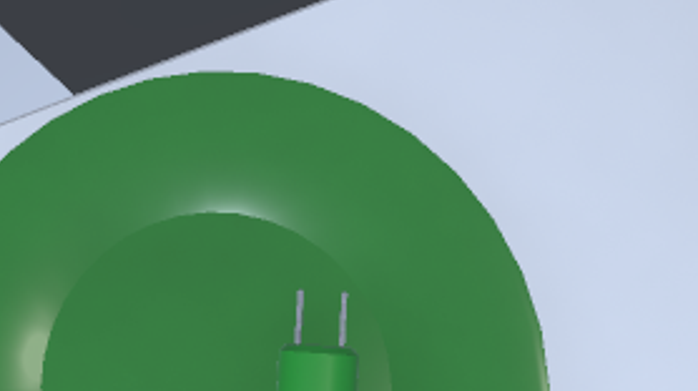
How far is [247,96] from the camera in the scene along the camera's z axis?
22.0 cm

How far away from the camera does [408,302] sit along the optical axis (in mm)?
216

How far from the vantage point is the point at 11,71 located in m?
1.11

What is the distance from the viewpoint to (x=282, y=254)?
8.74 inches

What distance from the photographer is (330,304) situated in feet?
0.72

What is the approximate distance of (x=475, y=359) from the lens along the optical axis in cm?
20.9

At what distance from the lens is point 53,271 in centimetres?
21.6
